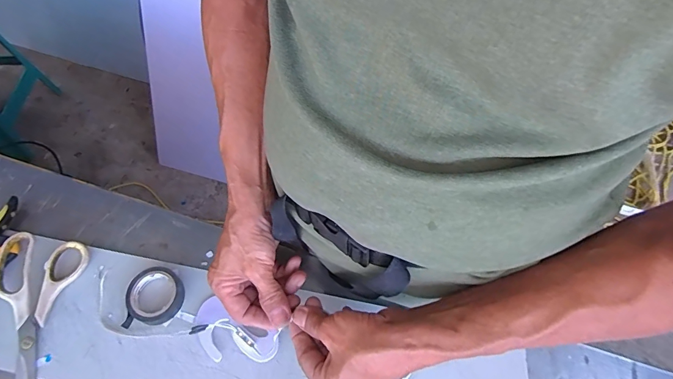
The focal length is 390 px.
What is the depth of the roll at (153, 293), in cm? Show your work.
Endpoints: (125, 297), (185, 297)
Real size ≈ 6.5 cm
Size in the image = 185 − 125 = 60 px
Distance from the camera = focal length × real size / size in the image = 390 × 6.5 / 60 = 42.2 cm
